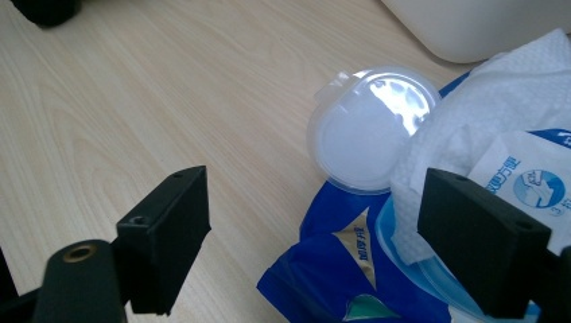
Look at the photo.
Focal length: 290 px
Using depth, how far is the pack at pixel (337, 268) from the white wipe at pixel (485, 94)? A rough figure will do. The actual distance between the pack at pixel (337, 268) and the white wipe at pixel (485, 94) is close to 4 in.
What's the camera's distance to point (69, 129)? A rough figure will do. From the look of it, point (69, 129) is 9 in from the camera.
How far away from the viewer does the pack at pixel (337, 268) sit? A rough figure will do. Seen from the camera, the pack at pixel (337, 268) lies at a depth of 5 in.
